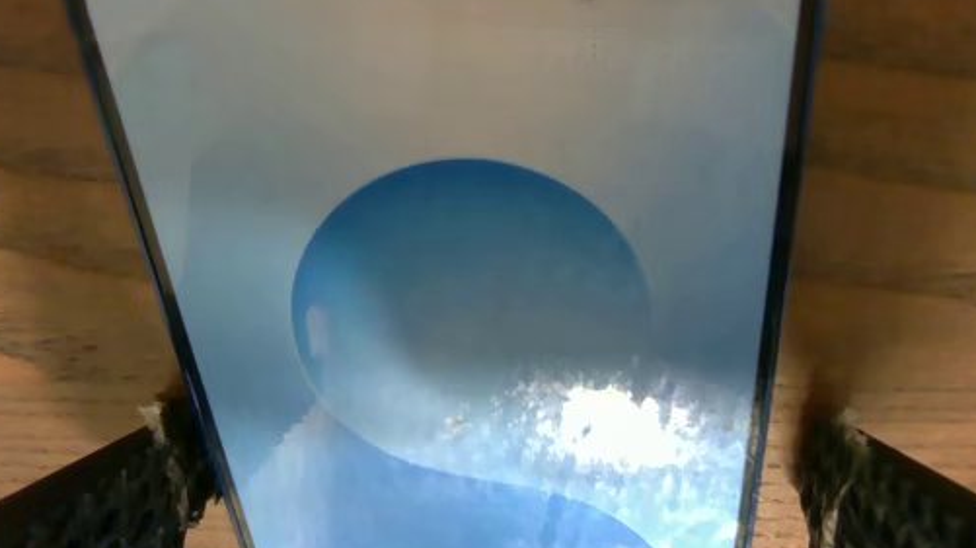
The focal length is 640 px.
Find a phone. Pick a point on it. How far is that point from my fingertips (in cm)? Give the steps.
Where the fingertips would meet: pixel (500, 461), depth ~ 9.5 cm
Phone: pixel (452, 88), depth ~ 7.3 cm
Ahead = object depth - fingertip depth = 7.3 - 9.5 = -2.2 cm
Right of the fingertips ~ -0.5 cm
Down from the fingertips ~ -5.1 cm
Total distance = sqrt(ahead**2 + right**2 + down**2) = sqrt((-2.2)**2 + (-0.5)**2 + (-5.1)**2) = 5.6 cm
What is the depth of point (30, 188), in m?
0.080
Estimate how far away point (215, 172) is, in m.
0.077
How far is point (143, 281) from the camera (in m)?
0.085
